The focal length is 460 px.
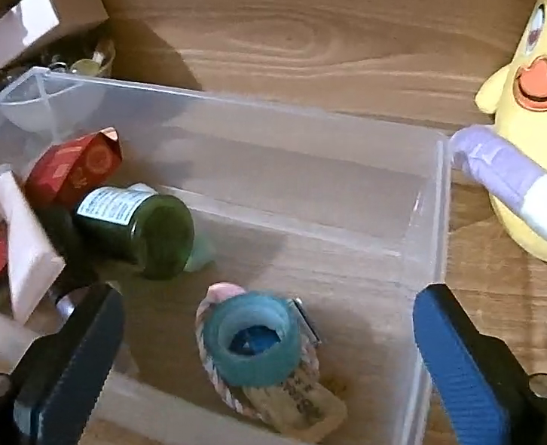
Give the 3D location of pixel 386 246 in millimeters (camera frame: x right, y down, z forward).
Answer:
(64, 14, 260)

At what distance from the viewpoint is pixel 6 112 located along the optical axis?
24.7cm

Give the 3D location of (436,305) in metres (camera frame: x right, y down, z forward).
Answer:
(0.037, 0.020, 0.102)

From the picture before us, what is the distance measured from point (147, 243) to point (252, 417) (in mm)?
90

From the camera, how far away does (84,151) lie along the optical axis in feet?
0.821

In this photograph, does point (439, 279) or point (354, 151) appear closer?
point (439, 279)

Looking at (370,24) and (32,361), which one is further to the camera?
(370,24)

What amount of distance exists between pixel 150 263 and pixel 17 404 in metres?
0.144

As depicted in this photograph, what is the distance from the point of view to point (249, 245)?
264 mm

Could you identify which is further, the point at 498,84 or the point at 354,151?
the point at 498,84

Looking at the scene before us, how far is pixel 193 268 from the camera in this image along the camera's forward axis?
0.822 ft

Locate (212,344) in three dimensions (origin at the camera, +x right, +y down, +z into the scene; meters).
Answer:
(-0.025, 0.052, 0.191)

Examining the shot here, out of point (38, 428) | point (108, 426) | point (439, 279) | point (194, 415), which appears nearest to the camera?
point (38, 428)

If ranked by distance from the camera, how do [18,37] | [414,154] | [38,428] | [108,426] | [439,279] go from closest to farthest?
[38,428] → [439,279] → [108,426] → [414,154] → [18,37]

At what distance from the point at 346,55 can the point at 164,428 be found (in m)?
0.274

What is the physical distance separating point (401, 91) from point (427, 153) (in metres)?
0.132

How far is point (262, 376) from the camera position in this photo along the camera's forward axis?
0.182 metres

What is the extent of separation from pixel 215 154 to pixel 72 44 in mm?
165

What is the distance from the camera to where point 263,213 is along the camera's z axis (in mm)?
279

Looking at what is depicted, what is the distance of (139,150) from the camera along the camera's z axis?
0.281 metres

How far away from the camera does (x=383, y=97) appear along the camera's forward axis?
0.338 meters

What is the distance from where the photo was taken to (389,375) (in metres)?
0.205

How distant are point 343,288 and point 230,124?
105 millimetres
